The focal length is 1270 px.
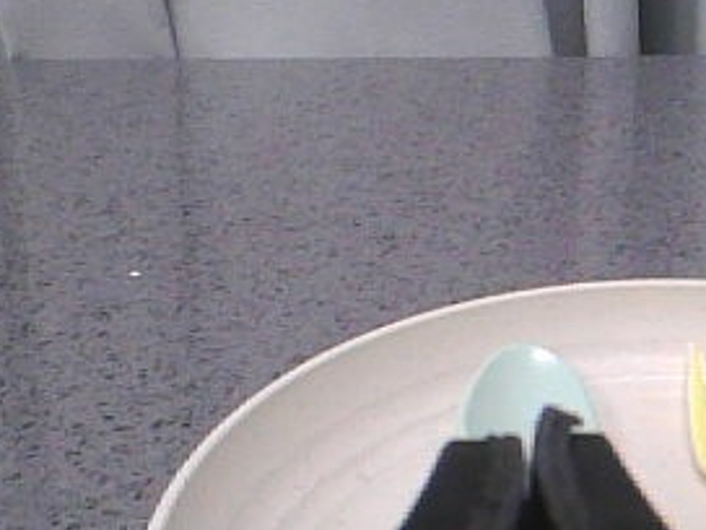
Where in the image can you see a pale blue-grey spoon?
(530,391)

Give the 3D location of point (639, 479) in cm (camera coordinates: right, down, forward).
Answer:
(6.4, 4.8, 28.2)

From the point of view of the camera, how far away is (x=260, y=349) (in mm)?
362

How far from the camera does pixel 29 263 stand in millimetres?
433

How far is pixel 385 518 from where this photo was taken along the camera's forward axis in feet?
0.91

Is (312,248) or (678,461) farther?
(312,248)

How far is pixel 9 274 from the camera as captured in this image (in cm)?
42.5

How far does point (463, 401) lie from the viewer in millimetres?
301

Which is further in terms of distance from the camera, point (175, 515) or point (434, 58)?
point (434, 58)

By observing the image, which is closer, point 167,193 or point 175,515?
point 175,515

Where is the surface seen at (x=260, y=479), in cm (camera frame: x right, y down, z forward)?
(-1.8, 4.4, 26.7)

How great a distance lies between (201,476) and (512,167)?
0.863 feet

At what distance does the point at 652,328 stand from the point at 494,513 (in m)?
0.22

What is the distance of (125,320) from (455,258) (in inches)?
4.05

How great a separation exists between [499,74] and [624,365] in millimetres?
326

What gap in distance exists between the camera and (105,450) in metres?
0.32

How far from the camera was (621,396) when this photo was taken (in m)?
0.30

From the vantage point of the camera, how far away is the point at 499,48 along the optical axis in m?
0.65
